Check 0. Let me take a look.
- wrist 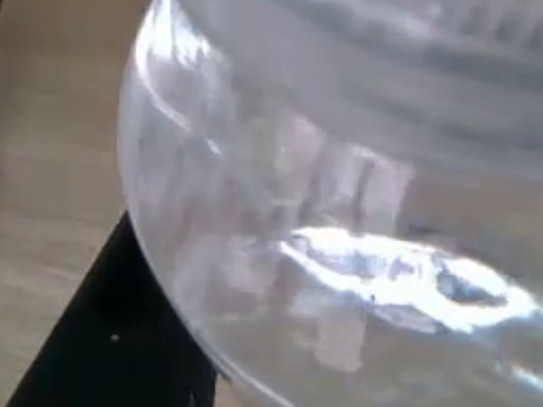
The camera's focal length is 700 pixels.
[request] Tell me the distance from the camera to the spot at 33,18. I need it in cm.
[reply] about 47.6 cm
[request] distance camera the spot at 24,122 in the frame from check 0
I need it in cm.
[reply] about 44.0 cm
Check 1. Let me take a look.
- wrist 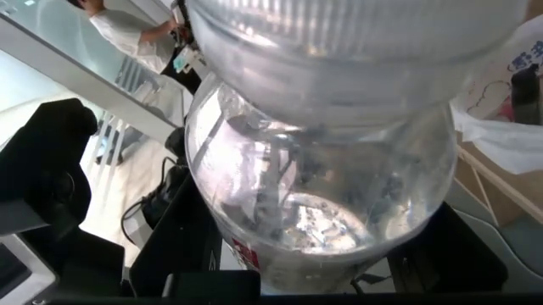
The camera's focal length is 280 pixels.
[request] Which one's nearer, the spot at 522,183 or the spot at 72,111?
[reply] the spot at 72,111
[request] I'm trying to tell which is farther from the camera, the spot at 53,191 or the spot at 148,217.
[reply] the spot at 148,217
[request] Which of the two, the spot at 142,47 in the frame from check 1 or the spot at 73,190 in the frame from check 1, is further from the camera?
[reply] the spot at 142,47 in the frame from check 1
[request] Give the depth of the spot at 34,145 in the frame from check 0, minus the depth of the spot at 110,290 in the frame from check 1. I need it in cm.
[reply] 21.3 cm
